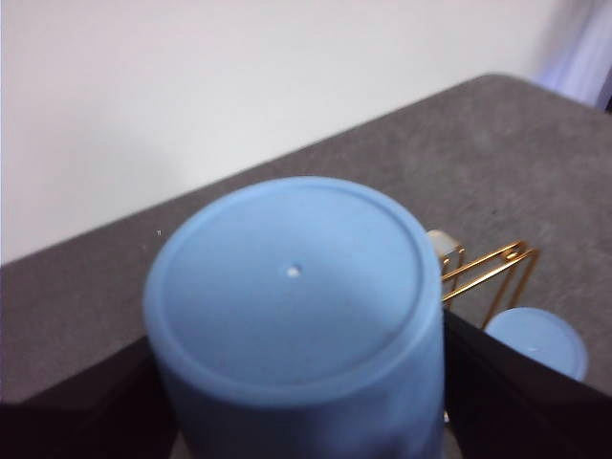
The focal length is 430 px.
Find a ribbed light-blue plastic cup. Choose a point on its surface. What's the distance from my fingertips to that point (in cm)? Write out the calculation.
Where the fingertips would meet: at (312, 317), depth ≈ 13.3 cm
Ribbed light-blue plastic cup: at (294, 311), depth ≈ 8.0 cm
Forward = object depth - fingertip depth = 8.0 - 13.3 = -5.3 cm
Right of the fingertips ≈ -0.3 cm
Down from the fingertips ≈ -1.2 cm
Total distance = sqrt(forward^2 + right^2 + down^2) = sqrt((-5.3)^2 + (-0.3)^2 + (-1.2)^2) = 5.4 cm
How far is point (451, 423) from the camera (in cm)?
11.3
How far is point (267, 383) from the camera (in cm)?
7.2
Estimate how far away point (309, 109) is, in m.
0.67
